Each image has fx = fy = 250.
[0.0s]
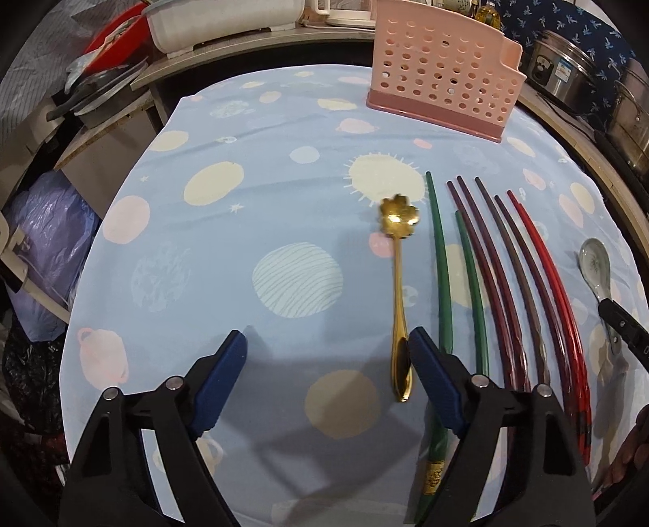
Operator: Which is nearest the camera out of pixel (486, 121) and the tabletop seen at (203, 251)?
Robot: The tabletop seen at (203, 251).
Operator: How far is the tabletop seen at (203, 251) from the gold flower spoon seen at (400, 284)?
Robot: 12.2 cm.
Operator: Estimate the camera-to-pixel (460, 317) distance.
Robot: 12.6 cm.
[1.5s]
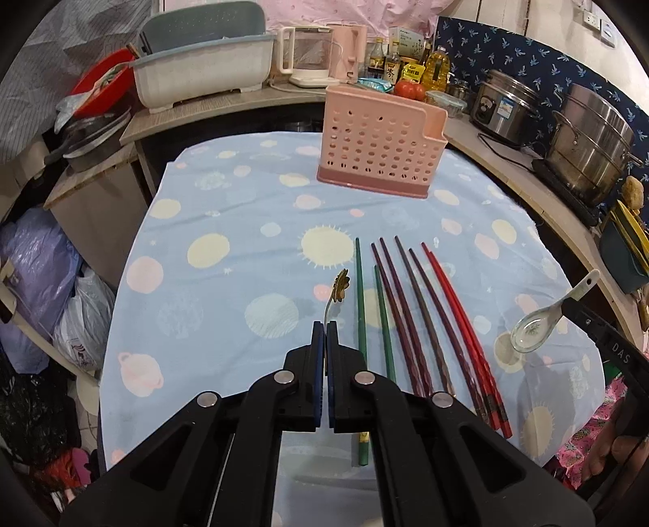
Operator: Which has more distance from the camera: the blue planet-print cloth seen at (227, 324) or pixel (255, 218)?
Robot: Pixel (255, 218).
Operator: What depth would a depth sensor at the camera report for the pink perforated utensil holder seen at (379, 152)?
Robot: 33.1 cm.
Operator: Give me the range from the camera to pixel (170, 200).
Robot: 31.7 cm.
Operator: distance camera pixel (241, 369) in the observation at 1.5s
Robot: 18.8 cm.
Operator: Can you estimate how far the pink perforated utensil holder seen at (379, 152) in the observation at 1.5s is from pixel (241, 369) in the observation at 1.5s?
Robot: 32.3 cm.
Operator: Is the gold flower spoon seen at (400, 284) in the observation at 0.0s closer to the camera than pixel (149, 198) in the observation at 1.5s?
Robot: Yes.
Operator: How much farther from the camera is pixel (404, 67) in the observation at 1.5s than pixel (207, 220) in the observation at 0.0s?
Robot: 67.3 cm.
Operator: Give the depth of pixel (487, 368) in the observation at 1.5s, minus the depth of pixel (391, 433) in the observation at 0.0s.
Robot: 10.1 cm.
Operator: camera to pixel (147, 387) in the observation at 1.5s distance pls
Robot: 15.8 cm.
